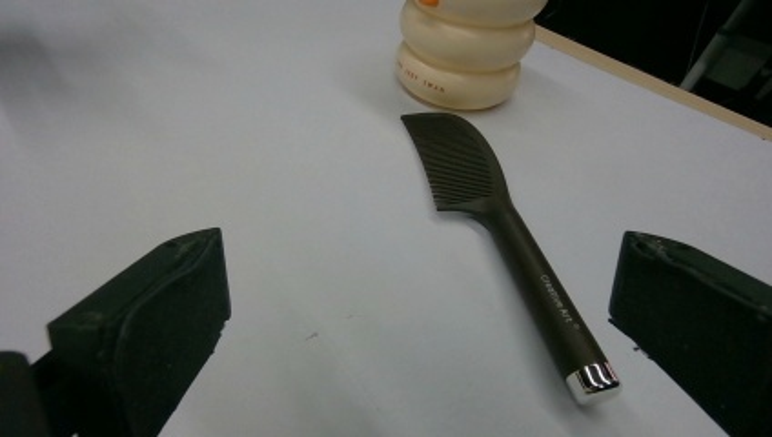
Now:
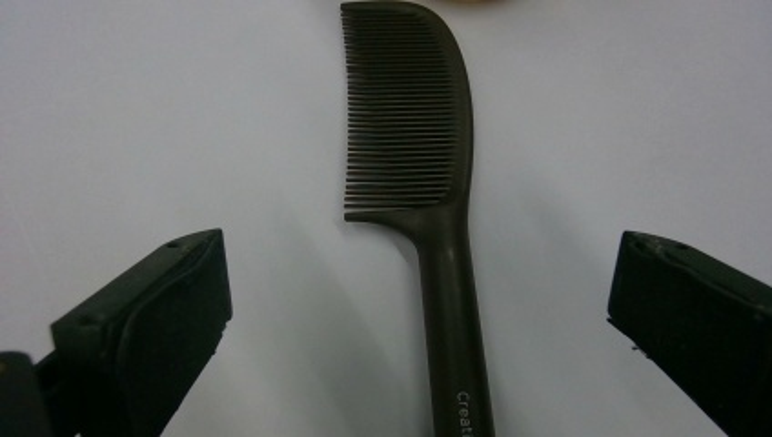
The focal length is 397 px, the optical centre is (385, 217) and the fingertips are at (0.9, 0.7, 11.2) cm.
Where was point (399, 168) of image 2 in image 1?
[460, 182]
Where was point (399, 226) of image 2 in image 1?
[470, 210]
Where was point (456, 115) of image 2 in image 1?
[486, 156]
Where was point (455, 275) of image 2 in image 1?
[516, 229]
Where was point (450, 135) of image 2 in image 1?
[486, 164]
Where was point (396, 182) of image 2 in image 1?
[460, 189]
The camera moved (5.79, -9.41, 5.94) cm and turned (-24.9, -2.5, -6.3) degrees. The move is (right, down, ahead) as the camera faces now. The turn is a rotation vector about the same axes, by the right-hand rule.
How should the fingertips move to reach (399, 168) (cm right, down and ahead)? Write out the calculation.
Match in image 1: (460, 182)
Lens distortion: small
With the camera's turn undone = (460, 182) rotated by (24.9, 2.5, 6.3) degrees = (505, -1)
Parallax in y = -1 - 168 = -169 px
Pixels from centre = -1 - 217 = -218 px
Depth = (focal length * move down - pixels from centre * move ahead) / parallax = (397 * (-9.41) - (-218) * 5.94) / (-169) = (-3735.77 - (-1294.92)) / (-169) = -2440.85 / (-169) = 14.4 cm
Right of the camera = (x - centre x) * depth / focal length = (399 - 385) * 14.4 / 397 = 0.5 cm
Down from the camera = (y - centre y) * depth / focal length = (168 - 217) * 14.4 / 397 = -1.8 cm
Offset = (right, down, depth) - fingertips = (0.5, -1.8, 14.4) - (0.9, 0.7, 11.2) = (-0.4, -2.5, 3.2) cm
Between the fingers? no
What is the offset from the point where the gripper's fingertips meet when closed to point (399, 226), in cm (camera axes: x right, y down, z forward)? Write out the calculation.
Match in image 1: (470, 210)
Lens distortion: small
With the camera's turn undone = (470, 210) rotated by (24.9, 2.5, 6.3) degrees = (509, 36)
Parallax in y = 36 - 226 = -190 px
Pixels from centre = 36 - 217 = -181 px
Depth = (focal length * move down - pixels from centre * move ahead) / parallax = (397 * (-9.41) - (-181) * 5.94) / (-190) = (-3735.77 - (-1075.14)) / (-190) = -2660.63 / (-190) = 14.0 cm
Right of the camera = (x - centre x) * depth / focal length = (399 - 385) * 14.0 / 397 = 0.5 cm
Down from the camera = (y - centre y) * depth / focal length = (226 - 217) * 14.0 / 397 = 0.3 cm
Offset = (right, down, depth) - fingertips = (0.5, 0.3, 14.0) - (0.9, 0.7, 11.2) = (-0.4, -0.4, 2.8) cm
Between the fingers? no
